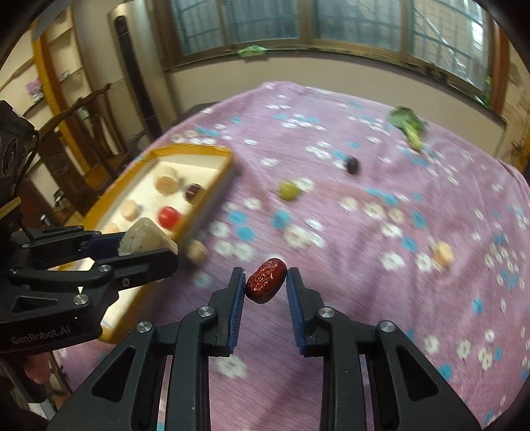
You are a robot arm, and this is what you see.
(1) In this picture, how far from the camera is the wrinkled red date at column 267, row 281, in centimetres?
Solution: Depth: 11.1 cm.
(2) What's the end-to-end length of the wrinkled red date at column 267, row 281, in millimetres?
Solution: Looks like 30 mm.
